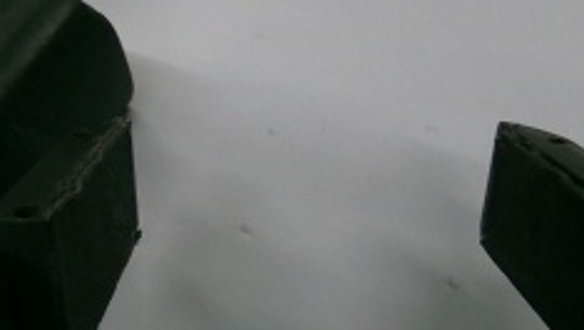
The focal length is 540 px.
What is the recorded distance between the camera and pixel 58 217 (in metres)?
0.065

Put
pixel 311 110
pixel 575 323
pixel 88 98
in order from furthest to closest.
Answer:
1. pixel 311 110
2. pixel 88 98
3. pixel 575 323

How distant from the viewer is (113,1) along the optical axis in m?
0.154

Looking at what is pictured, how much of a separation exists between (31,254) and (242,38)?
99 mm

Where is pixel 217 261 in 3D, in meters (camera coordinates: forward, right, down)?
(0.119, -0.016, 0.021)

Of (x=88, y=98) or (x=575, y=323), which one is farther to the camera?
(x=88, y=98)

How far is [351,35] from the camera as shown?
151 mm

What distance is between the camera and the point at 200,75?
0.469 feet

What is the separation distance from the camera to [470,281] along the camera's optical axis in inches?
4.69

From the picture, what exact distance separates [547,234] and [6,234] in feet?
0.241

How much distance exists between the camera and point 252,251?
0.394 ft

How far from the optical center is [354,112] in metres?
0.139

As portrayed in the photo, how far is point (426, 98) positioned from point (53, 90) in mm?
91

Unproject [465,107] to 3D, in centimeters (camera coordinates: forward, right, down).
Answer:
(14.1, 4.5, -1.5)

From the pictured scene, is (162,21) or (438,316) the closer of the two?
(438,316)

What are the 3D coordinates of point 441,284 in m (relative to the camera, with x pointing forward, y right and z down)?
(0.119, 0.032, 0.025)

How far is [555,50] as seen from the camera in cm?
15.1

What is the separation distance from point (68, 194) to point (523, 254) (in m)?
0.068

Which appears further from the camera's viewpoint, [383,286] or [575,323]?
[383,286]

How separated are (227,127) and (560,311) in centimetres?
8.4

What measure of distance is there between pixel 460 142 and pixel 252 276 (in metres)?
0.061

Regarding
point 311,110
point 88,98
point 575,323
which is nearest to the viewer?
point 575,323

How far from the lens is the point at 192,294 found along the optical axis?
11.5 cm
